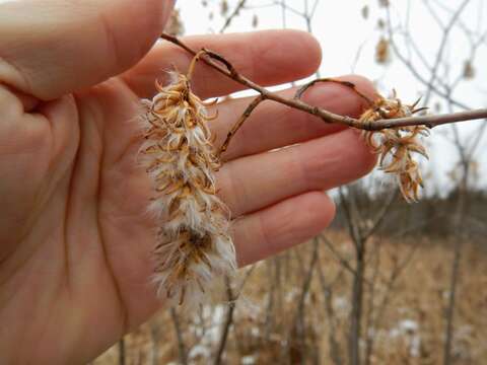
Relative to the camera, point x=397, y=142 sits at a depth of 0.22 m.
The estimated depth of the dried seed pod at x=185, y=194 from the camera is 0.19 m.
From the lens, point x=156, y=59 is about 0.26 m away.
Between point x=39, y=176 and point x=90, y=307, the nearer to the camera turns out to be point x=39, y=176.
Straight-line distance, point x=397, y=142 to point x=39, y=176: 0.12 m.
